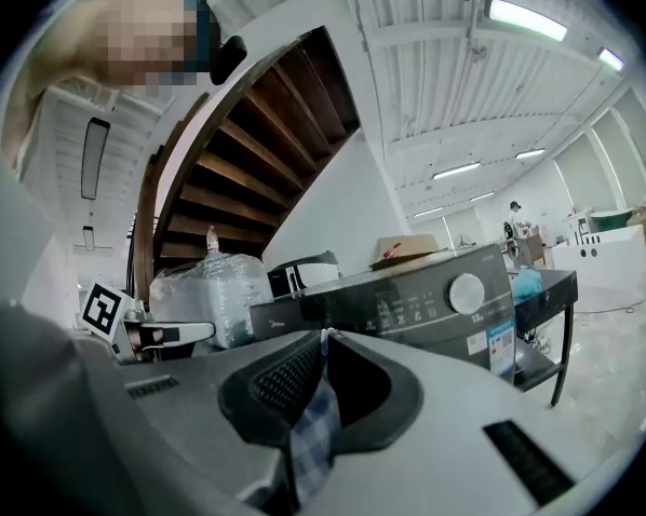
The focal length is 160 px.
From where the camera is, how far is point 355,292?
290mm

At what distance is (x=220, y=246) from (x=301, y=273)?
1.032 metres

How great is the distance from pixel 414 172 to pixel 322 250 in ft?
9.320

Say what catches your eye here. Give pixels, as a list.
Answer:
- cloth (312, 425)

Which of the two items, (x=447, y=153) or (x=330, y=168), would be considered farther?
(x=447, y=153)

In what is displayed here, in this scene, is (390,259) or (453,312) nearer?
(453,312)

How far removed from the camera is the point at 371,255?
1.677 meters

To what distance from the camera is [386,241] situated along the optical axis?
157.5 cm

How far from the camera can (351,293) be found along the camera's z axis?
29.4 cm

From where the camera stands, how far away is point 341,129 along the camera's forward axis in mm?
1526

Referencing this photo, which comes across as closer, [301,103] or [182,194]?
[182,194]

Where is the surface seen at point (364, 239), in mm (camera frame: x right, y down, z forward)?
(442, -201, 1702)

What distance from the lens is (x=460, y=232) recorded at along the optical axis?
4605 mm

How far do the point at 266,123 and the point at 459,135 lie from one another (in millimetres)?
2882

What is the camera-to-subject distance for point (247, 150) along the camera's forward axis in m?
1.051

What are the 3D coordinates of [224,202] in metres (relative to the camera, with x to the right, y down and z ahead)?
(-0.867, -0.483, 1.269)

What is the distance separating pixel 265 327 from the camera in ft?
1.255

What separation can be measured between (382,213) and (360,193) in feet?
1.089
